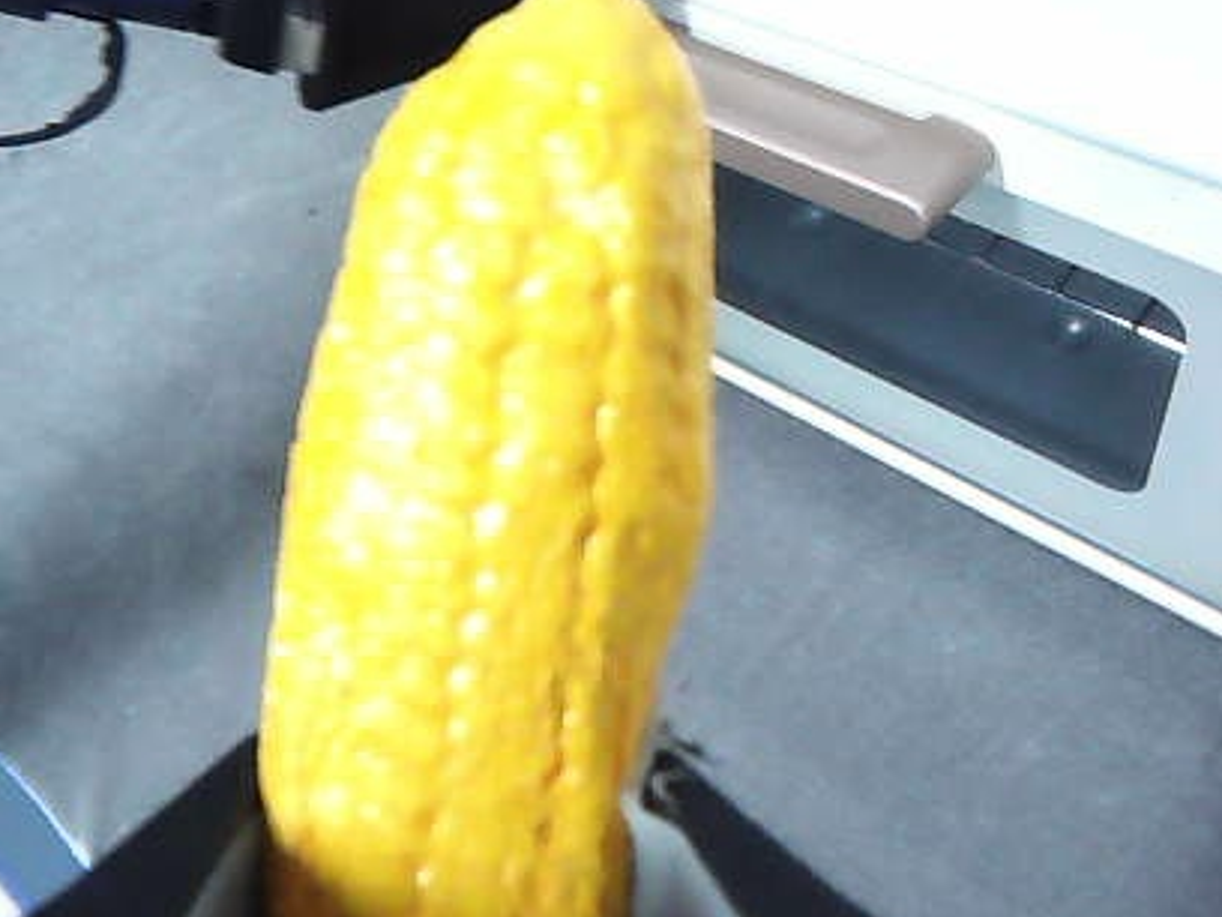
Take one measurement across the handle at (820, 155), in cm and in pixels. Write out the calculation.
True size ≈ 2.5 cm
Opposite edges: (807, 199), (841, 93)
Apparent size = √((841 - 807)² + (199 - 93)²) = 111 px
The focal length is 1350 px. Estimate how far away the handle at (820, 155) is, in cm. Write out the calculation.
Distance from the camera = focal length × true size / apparent size = 1350 × 2.5 / 111 = 30.4 cm
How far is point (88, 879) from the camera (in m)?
0.097
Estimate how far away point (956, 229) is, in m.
0.331
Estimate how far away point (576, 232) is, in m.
0.101
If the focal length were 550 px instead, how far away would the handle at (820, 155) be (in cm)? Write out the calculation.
Distance from the camera = focal length × true size / apparent size = 550 × 2.5 / 111 = 12.4 cm
